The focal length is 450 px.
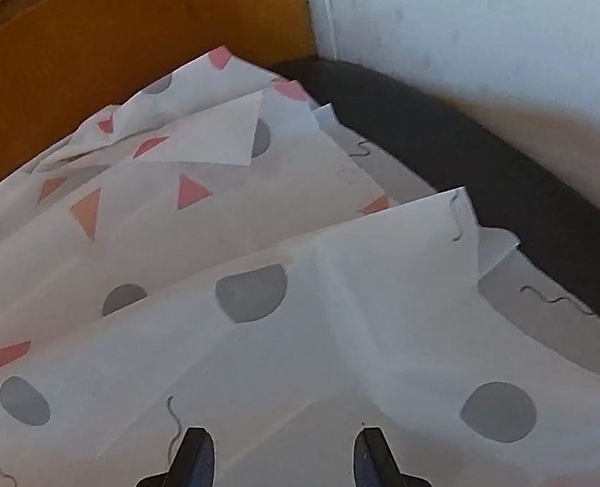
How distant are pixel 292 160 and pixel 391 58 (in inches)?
7.16

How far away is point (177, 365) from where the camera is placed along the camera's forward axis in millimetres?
183

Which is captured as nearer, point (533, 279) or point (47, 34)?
point (533, 279)

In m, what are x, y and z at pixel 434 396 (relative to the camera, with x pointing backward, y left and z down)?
(-0.161, -0.053, 0.058)

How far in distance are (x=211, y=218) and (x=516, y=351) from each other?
0.627ft

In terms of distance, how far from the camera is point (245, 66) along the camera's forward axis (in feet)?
0.96

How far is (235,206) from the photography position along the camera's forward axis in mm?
277

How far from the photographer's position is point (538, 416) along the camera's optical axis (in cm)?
14.5

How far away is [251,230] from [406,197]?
99mm

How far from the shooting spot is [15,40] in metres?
0.28

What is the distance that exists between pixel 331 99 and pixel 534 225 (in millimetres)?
197

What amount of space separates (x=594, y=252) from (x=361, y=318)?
171 millimetres

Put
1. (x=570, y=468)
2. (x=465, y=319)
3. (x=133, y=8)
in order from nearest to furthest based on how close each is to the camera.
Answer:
(x=570, y=468), (x=465, y=319), (x=133, y=8)

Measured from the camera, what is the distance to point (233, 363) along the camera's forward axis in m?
0.18

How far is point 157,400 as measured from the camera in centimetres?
18.6

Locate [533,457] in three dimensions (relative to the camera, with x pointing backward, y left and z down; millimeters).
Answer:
(-149, -98, 84)

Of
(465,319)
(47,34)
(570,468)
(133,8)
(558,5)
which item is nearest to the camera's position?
(570,468)

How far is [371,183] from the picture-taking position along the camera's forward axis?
286 mm

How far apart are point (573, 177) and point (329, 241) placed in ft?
0.74

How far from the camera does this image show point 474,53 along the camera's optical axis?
309 millimetres

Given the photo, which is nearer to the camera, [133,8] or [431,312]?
[431,312]

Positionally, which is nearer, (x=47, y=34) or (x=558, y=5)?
(x=558, y=5)

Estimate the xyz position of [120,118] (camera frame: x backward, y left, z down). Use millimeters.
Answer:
(-309, 133, -99)
